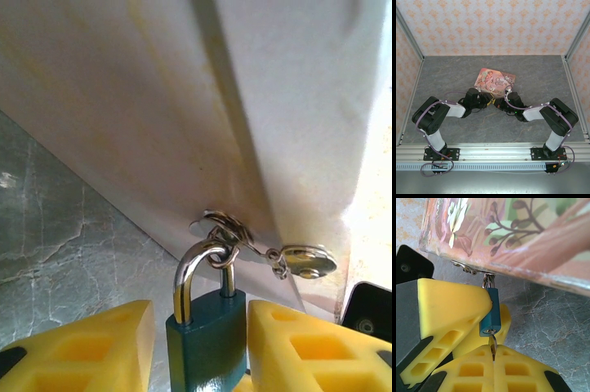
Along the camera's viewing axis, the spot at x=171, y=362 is 8 cm out.
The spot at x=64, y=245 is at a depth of 11 cm.
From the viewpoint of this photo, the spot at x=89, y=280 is 12 cm away.
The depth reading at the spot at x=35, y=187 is 10 cm.
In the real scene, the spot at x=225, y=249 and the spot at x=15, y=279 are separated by 6 cm, point to point.
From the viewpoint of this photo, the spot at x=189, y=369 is 8 cm away.
